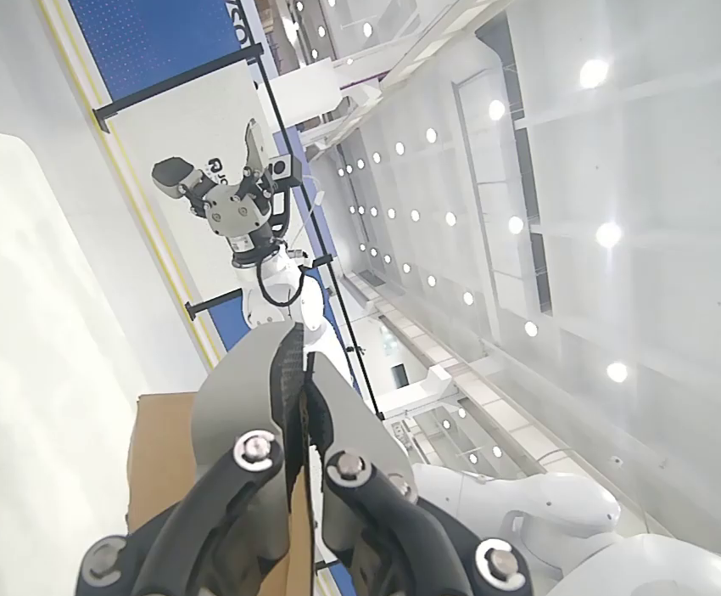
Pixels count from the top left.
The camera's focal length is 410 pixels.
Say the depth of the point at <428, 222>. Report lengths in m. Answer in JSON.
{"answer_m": 7.61}
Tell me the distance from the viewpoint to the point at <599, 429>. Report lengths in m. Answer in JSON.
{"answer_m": 5.38}
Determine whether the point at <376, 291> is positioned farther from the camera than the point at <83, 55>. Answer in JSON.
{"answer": true}
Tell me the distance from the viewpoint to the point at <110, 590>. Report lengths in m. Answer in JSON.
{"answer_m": 0.06}
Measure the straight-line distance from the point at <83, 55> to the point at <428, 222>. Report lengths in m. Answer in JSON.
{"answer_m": 5.84}
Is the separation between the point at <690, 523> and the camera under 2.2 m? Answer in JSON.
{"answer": false}
